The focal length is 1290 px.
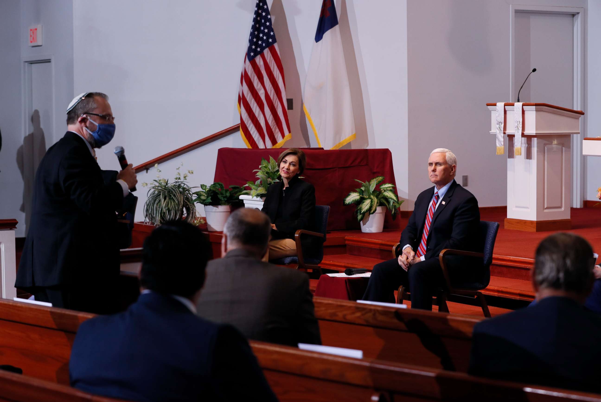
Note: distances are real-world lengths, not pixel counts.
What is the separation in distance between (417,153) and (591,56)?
3.30 meters

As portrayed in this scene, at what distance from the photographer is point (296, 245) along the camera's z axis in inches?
380

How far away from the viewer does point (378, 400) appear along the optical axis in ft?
10.0

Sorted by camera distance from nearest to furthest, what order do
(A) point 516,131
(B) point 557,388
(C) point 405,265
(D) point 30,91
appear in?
(B) point 557,388
(C) point 405,265
(A) point 516,131
(D) point 30,91

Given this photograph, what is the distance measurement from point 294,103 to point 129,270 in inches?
372

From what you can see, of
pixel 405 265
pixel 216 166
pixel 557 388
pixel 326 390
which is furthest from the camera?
pixel 216 166

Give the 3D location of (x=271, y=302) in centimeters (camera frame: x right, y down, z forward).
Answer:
(-9, 31, 396)

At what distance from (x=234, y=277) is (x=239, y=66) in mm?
12833

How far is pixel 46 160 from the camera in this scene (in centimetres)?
541

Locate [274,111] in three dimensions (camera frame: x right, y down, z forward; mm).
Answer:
(-325, -1109, 15961)

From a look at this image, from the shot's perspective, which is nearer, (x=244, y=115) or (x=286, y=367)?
(x=286, y=367)

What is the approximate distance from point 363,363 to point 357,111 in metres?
12.8

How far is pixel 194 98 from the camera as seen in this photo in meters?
17.0

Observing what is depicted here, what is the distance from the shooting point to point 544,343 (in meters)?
3.13

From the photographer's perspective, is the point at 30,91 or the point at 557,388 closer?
the point at 557,388

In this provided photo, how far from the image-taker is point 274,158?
44.3 ft

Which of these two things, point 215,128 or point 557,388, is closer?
point 557,388

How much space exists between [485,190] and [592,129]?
6.88 feet

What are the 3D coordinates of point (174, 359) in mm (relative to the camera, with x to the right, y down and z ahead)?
(-269, 336, 2748)

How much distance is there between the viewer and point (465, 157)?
631 inches

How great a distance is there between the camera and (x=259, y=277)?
4000mm

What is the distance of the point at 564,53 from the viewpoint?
1725 centimetres

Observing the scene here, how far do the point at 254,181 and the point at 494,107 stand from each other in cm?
275
